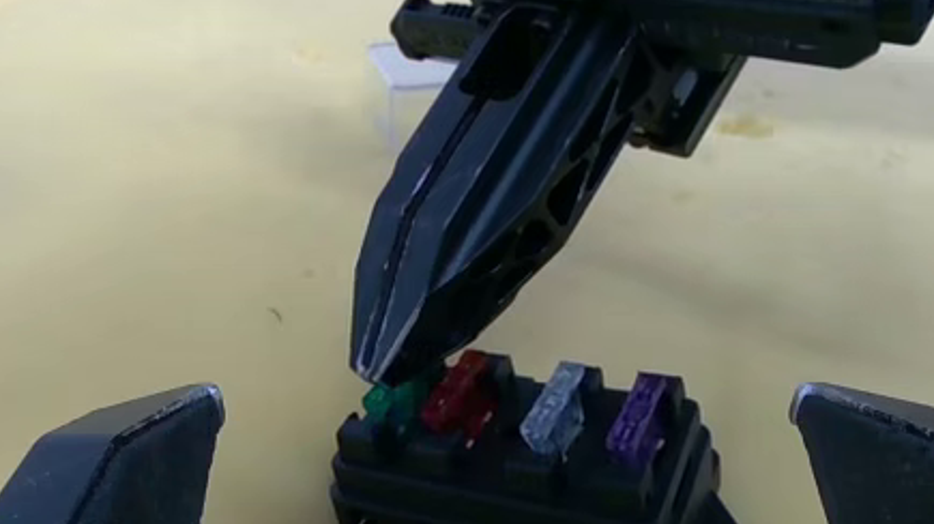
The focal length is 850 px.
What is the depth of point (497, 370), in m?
0.150
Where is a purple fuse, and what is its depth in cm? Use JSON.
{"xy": [636, 434], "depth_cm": 13.8}
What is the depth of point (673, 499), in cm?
14.0
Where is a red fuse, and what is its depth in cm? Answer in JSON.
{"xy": [460, 406], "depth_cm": 14.6}
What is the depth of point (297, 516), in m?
0.165
